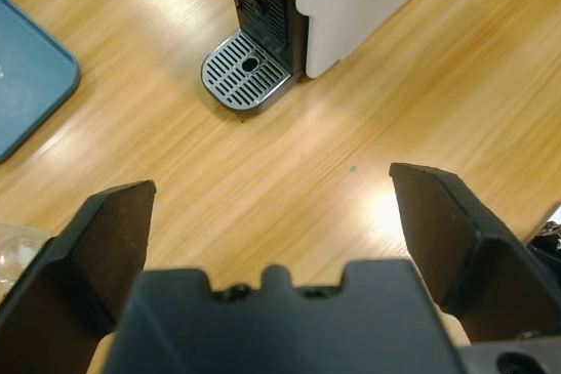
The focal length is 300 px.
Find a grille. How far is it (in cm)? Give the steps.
Position in the image: (241, 75)
Opposite edges: (215, 51), (267, 98)
Apparent size = sqrt((267 - 215)**2 + (98 - 51)**2) = 70 px
Physical size ~ 8.0 cm
Depth = focal length * physical size / apparent size = 300 * 8.0 / 70 = 34.3 cm
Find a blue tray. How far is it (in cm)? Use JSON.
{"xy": [6, 75], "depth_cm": 37.1}
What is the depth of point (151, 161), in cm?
34.0
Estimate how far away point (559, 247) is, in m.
0.273
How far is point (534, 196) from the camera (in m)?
0.309
